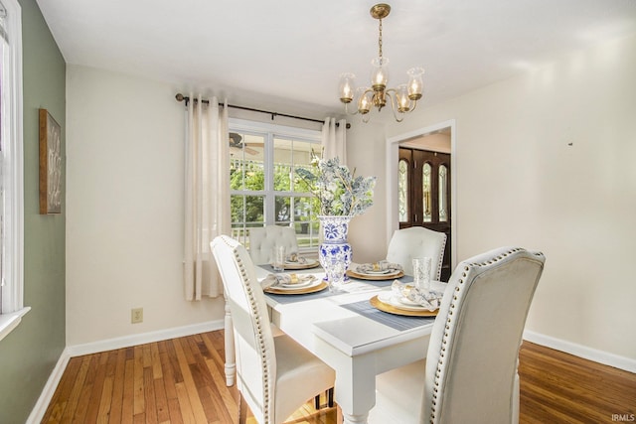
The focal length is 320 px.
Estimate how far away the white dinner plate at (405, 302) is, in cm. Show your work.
Endpoints: (382, 291), (426, 309)
Actual span ≈ 20.2 cm
Span in the image = √((426 − 382)² + (309 − 291)²) = 48 px
Depth = focal length × actual span / span in the image = 320 × 20.2 / 48 = 134.7 cm
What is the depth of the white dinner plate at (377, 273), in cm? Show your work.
Endpoints: (353, 273), (403, 272)
Actual span ≈ 30.5 cm
Span in the image = √((403 − 353)² + (273 − 272)²) = 50 px
Depth = focal length × actual span / span in the image = 320 × 30.5 / 50 = 195.2 cm
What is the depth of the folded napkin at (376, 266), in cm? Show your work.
Endpoints: (355, 268), (402, 268)
Actual span ≈ 30.3 cm
Span in the image = 402 − 355 = 47 px
Depth = focal length × actual span / span in the image = 320 × 30.3 / 47 = 206.3 cm
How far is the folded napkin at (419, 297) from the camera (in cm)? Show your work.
Endpoints: (392, 294), (442, 297)
Actual span ≈ 20.9 cm
Span in the image = √((442 − 392)² + (297 − 294)²) = 50 px
Depth = focal length × actual span / span in the image = 320 × 20.9 / 50 = 133.8 cm
